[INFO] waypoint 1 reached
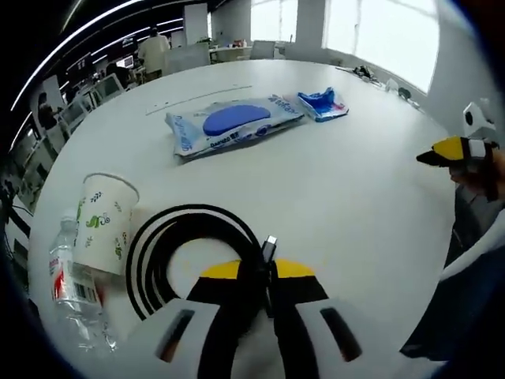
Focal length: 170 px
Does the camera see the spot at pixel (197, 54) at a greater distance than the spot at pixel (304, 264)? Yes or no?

Yes.

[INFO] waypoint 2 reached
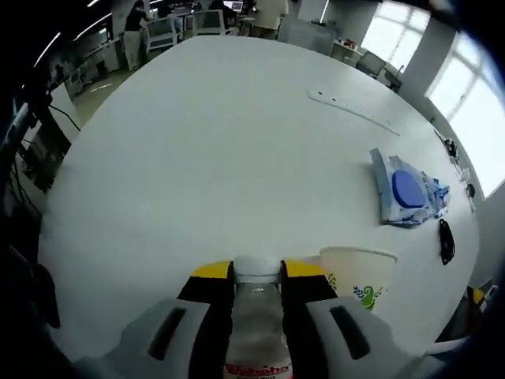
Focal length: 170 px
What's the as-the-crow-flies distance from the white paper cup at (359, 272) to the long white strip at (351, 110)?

13.7 in.

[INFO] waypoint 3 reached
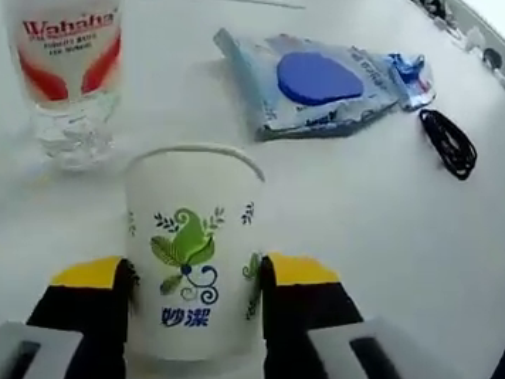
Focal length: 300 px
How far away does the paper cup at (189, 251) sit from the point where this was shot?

3.9 in.

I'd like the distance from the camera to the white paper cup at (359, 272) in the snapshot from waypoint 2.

3.2 in.

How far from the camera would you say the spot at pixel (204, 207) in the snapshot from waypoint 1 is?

5.9 in.

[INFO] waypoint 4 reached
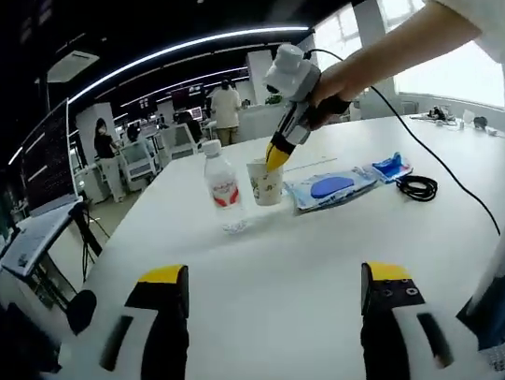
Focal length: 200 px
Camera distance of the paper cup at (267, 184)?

13.8 in.

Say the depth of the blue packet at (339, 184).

16.6 in.

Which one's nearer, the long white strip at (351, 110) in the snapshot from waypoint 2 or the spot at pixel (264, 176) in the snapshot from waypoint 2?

The spot at pixel (264, 176) in the snapshot from waypoint 2.

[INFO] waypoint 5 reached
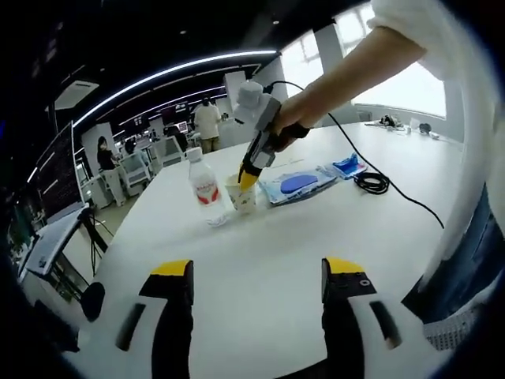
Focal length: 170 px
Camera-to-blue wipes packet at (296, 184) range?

17.3 in.

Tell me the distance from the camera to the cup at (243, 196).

14.3 in.

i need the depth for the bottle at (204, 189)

12.6 in.

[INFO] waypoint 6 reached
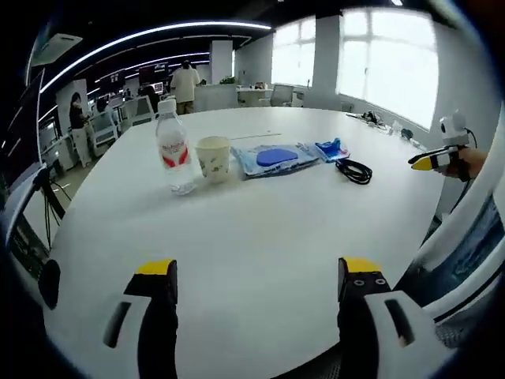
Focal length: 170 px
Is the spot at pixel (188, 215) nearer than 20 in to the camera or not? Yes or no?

Yes.

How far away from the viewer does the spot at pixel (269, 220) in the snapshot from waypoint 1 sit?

5.9 in.

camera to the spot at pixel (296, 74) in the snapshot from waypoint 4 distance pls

9.5 in.

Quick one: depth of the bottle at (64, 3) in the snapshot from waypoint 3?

2.9 in.

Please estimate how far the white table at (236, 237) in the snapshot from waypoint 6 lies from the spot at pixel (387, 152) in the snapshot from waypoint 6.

29.3 in.

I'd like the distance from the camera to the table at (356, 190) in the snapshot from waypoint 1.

6.9 in.

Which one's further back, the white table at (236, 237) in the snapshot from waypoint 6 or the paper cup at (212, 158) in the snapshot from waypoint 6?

The paper cup.

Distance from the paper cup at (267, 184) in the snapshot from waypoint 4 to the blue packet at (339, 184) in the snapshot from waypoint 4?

7.3 in.

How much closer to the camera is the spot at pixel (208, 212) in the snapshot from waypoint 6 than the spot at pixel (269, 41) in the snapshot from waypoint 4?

163.1 in.

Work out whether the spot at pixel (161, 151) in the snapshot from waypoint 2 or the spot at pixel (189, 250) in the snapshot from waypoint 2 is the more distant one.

The spot at pixel (161, 151) in the snapshot from waypoint 2.

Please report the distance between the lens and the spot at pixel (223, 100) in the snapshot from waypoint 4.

104.4 in.

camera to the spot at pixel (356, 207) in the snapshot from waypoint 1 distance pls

6.3 in.

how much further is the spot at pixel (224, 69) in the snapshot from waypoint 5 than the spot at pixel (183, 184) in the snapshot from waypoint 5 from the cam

156.4 in.

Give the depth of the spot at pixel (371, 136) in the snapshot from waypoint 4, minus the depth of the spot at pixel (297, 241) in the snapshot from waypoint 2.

25.0 in.

